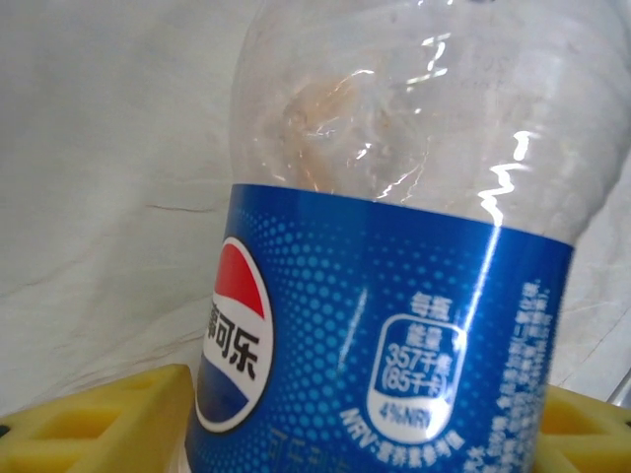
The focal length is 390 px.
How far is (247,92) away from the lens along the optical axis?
10.0 centimetres

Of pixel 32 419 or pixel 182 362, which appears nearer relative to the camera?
pixel 32 419

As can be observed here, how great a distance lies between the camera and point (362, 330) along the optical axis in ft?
0.161

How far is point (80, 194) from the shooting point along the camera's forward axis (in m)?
0.095

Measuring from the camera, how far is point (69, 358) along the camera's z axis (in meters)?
0.097

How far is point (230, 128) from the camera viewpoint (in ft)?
0.329

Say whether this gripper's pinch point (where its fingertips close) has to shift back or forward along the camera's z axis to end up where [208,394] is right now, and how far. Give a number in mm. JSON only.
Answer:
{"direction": "back", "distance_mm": 30}

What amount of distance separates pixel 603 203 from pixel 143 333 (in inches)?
5.75

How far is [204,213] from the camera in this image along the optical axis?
101 millimetres

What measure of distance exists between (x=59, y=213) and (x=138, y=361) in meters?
0.042

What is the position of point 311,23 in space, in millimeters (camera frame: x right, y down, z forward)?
(0, -57, 102)

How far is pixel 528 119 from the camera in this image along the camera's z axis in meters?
0.114

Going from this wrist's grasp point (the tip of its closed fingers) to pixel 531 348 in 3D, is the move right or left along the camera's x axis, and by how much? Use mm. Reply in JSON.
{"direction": "right", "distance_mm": 28}

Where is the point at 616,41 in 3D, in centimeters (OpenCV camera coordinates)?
(9.5, -6.0, 11.9)

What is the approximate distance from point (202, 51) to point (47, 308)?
2.96 inches

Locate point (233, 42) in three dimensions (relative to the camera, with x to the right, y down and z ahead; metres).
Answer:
(-0.020, -0.050, 0.099)

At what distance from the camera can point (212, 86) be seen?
0.098m

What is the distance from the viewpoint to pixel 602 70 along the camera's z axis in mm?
118

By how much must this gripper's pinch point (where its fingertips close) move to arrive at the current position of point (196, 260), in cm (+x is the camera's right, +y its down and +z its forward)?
(-3.1, -2.9, 0.9)

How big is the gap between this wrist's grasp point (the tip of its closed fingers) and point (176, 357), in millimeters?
38

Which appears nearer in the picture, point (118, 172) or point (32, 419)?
point (32, 419)

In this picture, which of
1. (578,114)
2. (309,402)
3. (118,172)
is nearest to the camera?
(309,402)

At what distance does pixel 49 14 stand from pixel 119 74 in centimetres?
1.9

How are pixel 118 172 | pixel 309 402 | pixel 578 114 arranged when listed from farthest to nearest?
1. pixel 578 114
2. pixel 118 172
3. pixel 309 402

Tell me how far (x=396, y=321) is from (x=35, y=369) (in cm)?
9.6

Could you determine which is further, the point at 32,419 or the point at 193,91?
the point at 193,91

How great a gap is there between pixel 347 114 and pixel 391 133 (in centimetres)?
1.3
